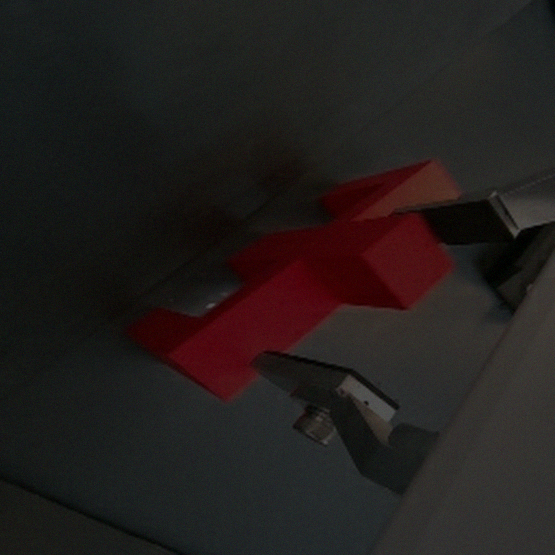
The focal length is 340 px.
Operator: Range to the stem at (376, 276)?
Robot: The camera is 13.8 cm from the stem at (376, 276).
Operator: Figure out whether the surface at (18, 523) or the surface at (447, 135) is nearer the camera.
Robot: The surface at (18, 523) is nearer.
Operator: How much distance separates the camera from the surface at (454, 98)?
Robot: I'd say 30.7 cm.
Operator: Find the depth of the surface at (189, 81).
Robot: Somewhere near 13.4 cm.
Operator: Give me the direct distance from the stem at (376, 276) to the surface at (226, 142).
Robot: About 8.7 cm.
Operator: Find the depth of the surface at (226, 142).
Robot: Looks like 16.6 cm.
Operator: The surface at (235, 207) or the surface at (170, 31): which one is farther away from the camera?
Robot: Probably the surface at (235, 207).
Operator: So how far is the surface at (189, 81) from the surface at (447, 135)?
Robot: Straight line: 22.6 cm.
